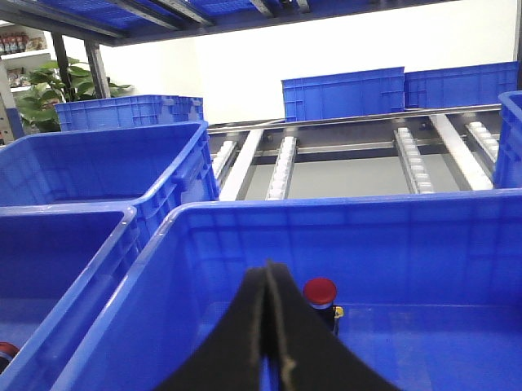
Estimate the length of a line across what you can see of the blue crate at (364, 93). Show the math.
Physical size ≈ 42.6 cm
Edges: (284, 101), (403, 89)
Size in pixels = √((403 - 284)² + (101 - 89)²) = 120 px
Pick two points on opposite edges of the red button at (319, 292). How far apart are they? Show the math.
Physical size ≈ 3.2 cm
Edges: (319, 278), (319, 304)
Size in pixels = 304 - 278 = 26 px
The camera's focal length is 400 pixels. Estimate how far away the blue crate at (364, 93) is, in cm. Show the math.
Depth = focal length × physical size / size in pixels = 400 × 42.6 / 120 = 142.0 cm
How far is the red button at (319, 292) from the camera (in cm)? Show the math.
Depth = focal length × physical size / size in pixels = 400 × 3.2 / 26 = 49.2 cm
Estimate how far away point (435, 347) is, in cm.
46.2
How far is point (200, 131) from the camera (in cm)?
76.2
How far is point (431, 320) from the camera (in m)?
0.49
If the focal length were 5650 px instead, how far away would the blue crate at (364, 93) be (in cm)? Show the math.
Depth = focal length × physical size / size in pixels = 5650 × 42.6 / 120 = 2005.8 cm
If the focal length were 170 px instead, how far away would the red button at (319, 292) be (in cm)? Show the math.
Depth = focal length × physical size / size in pixels = 170 × 3.2 / 26 = 20.9 cm
